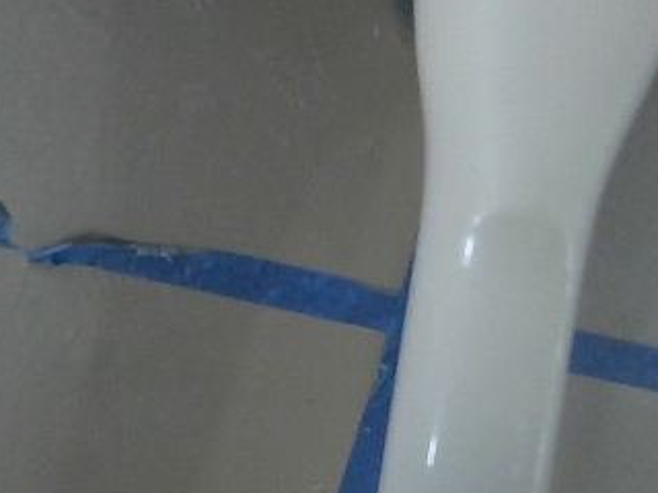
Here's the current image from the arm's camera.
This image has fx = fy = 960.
In this photo, does the brush handle located at 525,198 lie less than 0.06m from the point the shot was taken from? Reply YES or NO. NO
From the camera, how far is pixel 525,461? (Unit: m) No need to be exact. 0.16m
What distance separates pixel 256,157 from the camera? (Unit: m) No need to be exact. 0.18m
Please report the distance between the lens and pixel 430,298. (Unit: m) No need to be exact. 0.15m
Pixel 130,148 and pixel 432,428: which one is nearer to the camera? pixel 432,428
